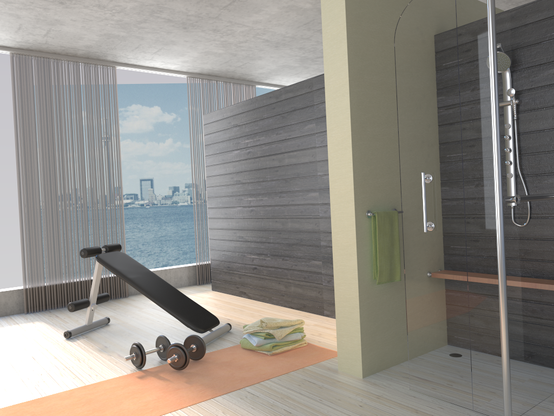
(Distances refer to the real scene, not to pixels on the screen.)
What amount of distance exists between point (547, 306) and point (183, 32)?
3.96 m

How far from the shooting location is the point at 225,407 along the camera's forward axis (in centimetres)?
250

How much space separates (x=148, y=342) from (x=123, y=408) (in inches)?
49.3

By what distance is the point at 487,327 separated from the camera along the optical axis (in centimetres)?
221

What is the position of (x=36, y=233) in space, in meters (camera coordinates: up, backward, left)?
(-0.27, -5.10, 2.55)

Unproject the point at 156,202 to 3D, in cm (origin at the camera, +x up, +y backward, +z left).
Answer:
(37, -3425, 859)

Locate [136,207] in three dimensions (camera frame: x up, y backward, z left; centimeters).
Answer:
(6, -3407, 997)

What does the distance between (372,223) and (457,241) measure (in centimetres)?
61

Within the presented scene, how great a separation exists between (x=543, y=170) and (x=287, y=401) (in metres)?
1.77

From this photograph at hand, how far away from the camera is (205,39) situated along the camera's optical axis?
4.99 metres

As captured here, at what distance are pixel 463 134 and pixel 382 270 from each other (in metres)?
0.95

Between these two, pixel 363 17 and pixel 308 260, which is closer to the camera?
pixel 363 17

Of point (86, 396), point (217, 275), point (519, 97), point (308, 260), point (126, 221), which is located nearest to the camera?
point (519, 97)

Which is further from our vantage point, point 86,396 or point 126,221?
point 126,221

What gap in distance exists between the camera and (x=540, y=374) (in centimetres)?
234

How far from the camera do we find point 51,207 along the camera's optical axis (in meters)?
5.22

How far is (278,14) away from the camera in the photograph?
174 inches

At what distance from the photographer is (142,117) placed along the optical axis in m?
34.1

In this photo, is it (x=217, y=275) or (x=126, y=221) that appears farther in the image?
(x=126, y=221)

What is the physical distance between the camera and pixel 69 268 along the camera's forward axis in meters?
5.30

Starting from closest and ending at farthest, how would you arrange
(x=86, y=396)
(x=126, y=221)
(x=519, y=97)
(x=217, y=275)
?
(x=519, y=97), (x=86, y=396), (x=217, y=275), (x=126, y=221)

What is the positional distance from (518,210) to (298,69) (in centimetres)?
453

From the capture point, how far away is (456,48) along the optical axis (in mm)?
2261
